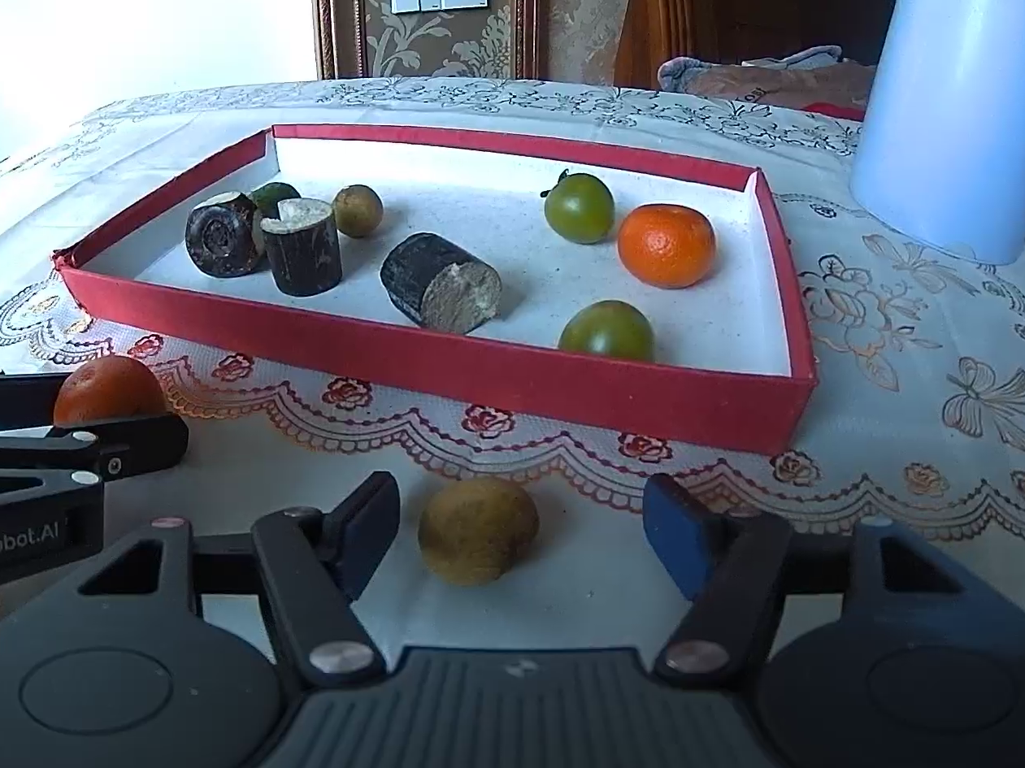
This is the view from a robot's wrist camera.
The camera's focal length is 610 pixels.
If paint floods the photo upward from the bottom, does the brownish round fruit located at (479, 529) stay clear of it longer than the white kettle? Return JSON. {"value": "no"}
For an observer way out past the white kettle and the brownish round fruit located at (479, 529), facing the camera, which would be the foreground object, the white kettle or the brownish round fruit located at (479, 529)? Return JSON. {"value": "the white kettle"}
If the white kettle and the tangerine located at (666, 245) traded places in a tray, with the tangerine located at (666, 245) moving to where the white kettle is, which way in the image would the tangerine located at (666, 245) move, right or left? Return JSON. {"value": "right"}
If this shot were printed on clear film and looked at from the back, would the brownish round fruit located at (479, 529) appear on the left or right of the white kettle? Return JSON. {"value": "right"}
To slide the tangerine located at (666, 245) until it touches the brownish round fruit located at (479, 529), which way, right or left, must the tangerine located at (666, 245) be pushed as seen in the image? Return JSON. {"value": "left"}
